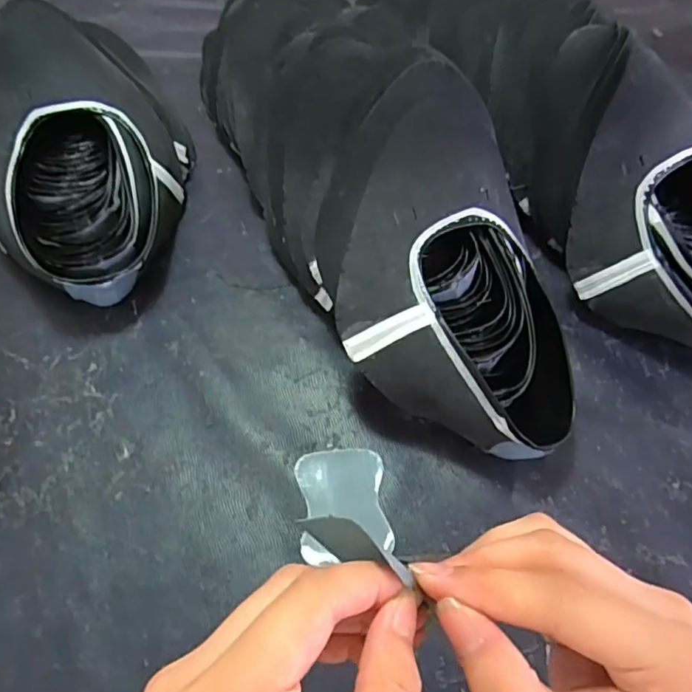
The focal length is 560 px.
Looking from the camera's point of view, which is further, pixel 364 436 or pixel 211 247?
pixel 211 247

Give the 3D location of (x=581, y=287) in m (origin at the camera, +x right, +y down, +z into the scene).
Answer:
(0.187, -0.046, 0.440)

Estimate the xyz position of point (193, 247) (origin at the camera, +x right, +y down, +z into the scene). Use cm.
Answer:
(-13.7, -8.8, 50.8)

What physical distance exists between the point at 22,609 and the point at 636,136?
1.660ft

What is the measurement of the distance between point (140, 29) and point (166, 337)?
1.637 ft

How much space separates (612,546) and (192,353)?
1.082 feet

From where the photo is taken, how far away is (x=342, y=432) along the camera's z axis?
400 mm

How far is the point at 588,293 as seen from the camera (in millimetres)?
438

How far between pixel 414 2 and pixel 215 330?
0.391 metres

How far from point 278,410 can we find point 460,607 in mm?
260

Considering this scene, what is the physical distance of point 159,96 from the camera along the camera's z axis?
0.545m

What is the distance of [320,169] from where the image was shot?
1.356ft

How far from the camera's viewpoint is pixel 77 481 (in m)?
0.382

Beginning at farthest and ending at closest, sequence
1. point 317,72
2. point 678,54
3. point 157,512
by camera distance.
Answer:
point 678,54, point 317,72, point 157,512

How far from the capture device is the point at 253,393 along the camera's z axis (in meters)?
0.417

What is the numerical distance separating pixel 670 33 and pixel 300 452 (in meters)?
0.762

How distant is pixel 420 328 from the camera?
35.8cm

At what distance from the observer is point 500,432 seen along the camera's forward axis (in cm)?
34.6

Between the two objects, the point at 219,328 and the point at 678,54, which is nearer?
the point at 219,328

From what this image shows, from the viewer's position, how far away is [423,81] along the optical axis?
387 millimetres

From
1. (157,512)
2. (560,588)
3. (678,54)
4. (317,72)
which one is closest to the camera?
(560,588)

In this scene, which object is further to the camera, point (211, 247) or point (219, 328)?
point (211, 247)

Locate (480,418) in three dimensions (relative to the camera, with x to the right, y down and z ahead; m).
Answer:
(0.085, 0.046, 0.349)
